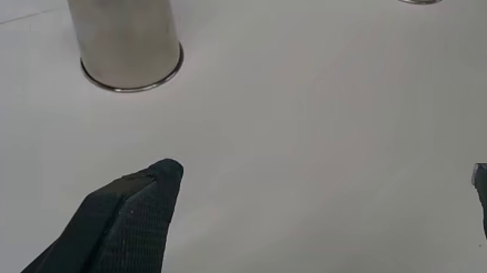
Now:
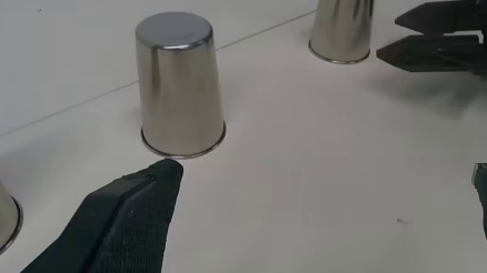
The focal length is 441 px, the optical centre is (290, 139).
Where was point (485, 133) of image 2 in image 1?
out of view
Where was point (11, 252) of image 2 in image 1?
[177, 79]
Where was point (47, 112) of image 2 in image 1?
out of view
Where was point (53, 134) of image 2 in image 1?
out of view
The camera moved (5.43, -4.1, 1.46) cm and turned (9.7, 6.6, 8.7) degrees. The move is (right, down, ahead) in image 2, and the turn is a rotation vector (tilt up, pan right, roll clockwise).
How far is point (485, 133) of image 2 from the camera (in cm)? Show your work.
Same point in image 1: out of view, so can't triangulate
Depth ≈ 33.6 cm
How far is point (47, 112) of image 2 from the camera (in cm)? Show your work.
Same point in image 1: out of view, so can't triangulate
Depth ≈ 31.4 cm
